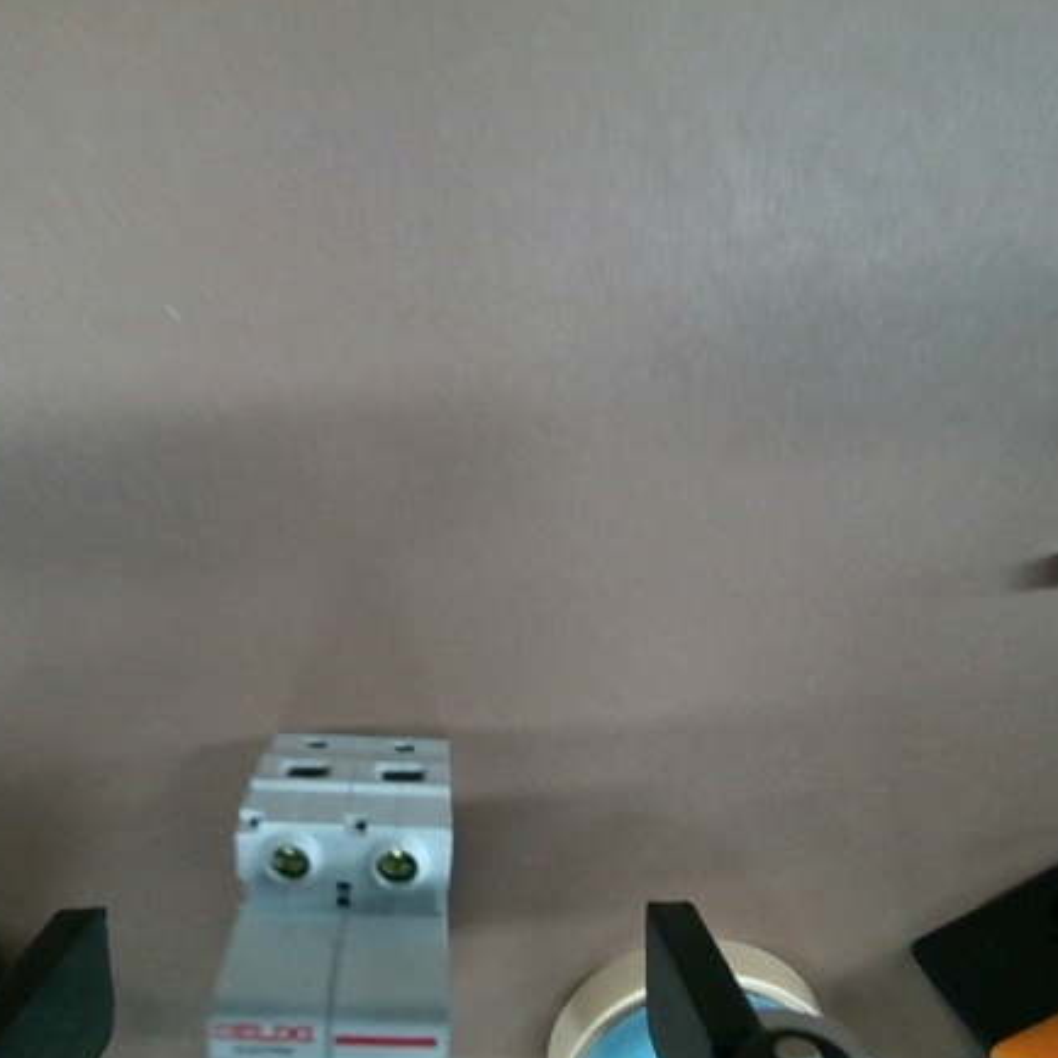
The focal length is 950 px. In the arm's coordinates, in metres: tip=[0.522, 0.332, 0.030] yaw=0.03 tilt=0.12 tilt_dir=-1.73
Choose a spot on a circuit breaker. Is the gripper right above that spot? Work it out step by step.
Circuit breaker: at (340, 969)
Going straight down, the gripper lands at: (377, 925)
Offset right in the image ~ -0.005 m
Offset up in the image ~ 0.004 m
Image right, in the arm's axes = (cos(yaw), sin(yaw)) = (cos(0.03), sin(0.03)) = (1.000, 0.030)
Image up, in the arm's axes = (-sin(yaw), cos(yaw)) = (-0.030, 1.000)
Move = offset right * image right + offset up * image up = -0.005 * (1.000, 0.030) + 0.004 * (-0.030, 1.000) = (-0.005, 0.004) m
Target = tip + move = (0.522, 0.332) + (-0.005, 0.004) = (0.517, 0.336) m
Distance to move = sqrt((-0.005)**2 + 0.004**2) = 0.006 m
Lined up (within 0.02 m)? 0.006 < 0.02, so yes
